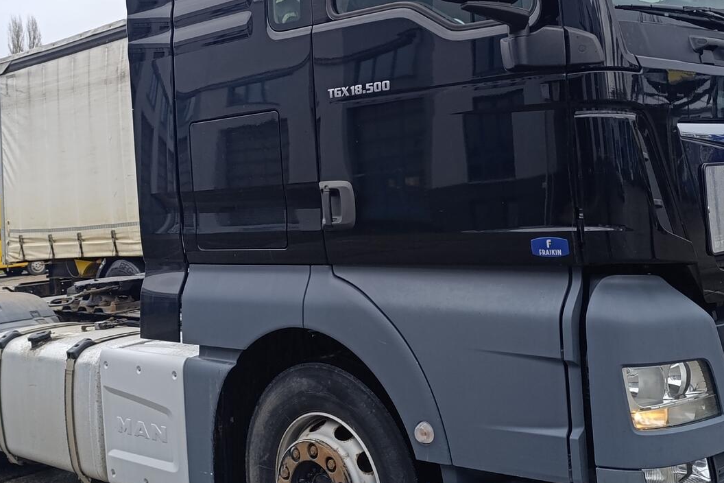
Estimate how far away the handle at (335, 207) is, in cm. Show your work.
Endpoints: (337, 180), (337, 228)
Physical size: about 17.9 cm
Size in pixels = 228 - 180 = 48 px
Focal length: about 930 px
Distance = focal length * physical size / size in pixels = 930 * 17.9 / 48 = 346.8 cm
